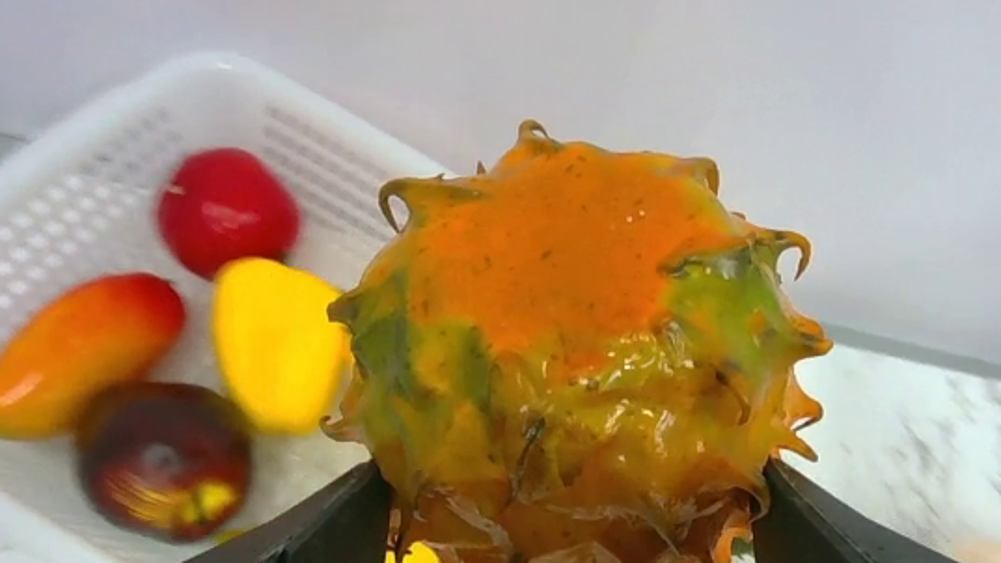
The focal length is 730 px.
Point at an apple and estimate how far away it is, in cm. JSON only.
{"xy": [224, 209], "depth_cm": 39.2}
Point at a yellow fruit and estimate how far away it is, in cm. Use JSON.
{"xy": [273, 338], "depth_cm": 37.5}
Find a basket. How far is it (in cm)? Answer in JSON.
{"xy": [82, 183], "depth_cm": 37.5}
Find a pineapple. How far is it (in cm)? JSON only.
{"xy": [567, 368], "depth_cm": 11.4}
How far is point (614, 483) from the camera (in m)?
0.120
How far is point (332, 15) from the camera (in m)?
0.388
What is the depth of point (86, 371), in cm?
35.6
